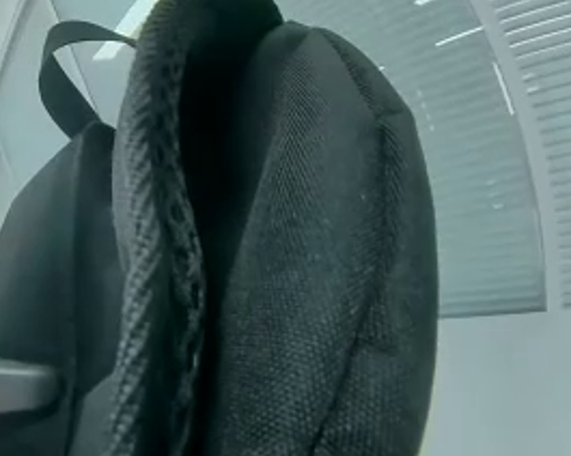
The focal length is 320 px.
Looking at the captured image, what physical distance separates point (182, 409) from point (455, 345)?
650mm

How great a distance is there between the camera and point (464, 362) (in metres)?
0.526

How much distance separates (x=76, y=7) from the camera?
968 millimetres

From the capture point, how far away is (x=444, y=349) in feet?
1.917

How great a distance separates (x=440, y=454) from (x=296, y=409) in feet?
1.539

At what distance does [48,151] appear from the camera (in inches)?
51.03

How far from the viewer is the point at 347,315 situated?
71mm

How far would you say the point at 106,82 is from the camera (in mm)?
994

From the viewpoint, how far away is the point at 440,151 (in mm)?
654

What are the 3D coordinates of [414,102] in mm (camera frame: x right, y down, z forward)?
(254, -242, 654)

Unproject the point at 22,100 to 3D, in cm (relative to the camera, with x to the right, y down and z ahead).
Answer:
(-126.8, -74.9, 131.3)

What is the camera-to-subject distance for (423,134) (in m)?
0.662

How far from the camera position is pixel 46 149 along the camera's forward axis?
130.2 cm

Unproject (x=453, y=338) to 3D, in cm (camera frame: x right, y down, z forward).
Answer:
(32.9, 19.3, 61.0)
